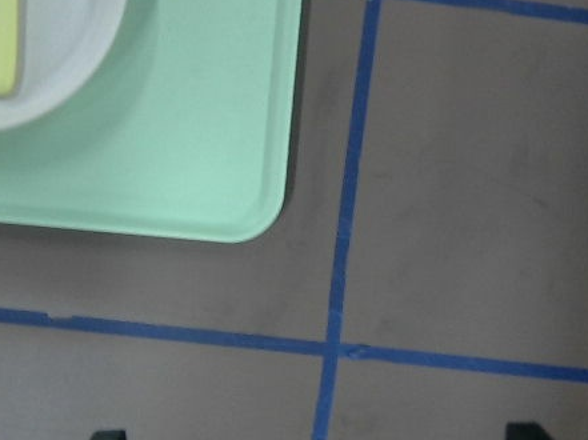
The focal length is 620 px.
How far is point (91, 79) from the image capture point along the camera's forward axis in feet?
1.273

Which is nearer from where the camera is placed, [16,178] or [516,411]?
[16,178]

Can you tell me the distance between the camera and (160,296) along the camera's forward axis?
1.336 feet

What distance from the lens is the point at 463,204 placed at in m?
0.419

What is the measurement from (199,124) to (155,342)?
147 millimetres

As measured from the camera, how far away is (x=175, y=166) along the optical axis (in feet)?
1.304

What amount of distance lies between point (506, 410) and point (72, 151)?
1.118 feet

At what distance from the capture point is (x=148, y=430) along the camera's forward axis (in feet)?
1.362

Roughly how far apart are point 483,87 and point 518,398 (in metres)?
0.214

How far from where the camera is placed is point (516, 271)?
427 mm

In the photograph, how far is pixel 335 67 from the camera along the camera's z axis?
0.402m

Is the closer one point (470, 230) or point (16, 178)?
point (16, 178)

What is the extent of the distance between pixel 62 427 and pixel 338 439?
0.614 ft

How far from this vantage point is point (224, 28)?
392mm

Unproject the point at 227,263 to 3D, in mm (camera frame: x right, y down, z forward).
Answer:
(-44, 29, 409)

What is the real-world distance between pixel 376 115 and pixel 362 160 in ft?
0.102

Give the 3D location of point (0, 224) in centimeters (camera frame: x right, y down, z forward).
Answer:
(-19.1, 0.3, 39.4)

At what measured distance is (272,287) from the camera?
0.413 m

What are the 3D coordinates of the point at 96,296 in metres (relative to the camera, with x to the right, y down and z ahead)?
(-0.130, 0.051, 0.404)

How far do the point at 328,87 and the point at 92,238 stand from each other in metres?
0.183

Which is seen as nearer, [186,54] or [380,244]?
[186,54]
